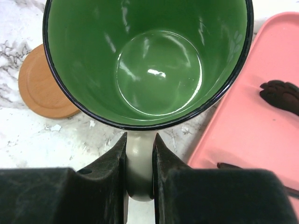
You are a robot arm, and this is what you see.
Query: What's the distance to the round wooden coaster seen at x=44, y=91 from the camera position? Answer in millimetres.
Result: Roughly 201 millimetres from the viewpoint.
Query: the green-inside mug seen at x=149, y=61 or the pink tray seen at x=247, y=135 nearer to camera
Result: Looks like the green-inside mug.
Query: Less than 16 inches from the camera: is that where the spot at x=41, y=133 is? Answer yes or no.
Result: yes
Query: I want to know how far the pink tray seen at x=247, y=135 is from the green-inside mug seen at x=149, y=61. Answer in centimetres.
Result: About 12.5 centimetres.
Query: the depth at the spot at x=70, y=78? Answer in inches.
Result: About 4.1 inches from the camera.
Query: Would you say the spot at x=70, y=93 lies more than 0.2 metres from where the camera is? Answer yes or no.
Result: no
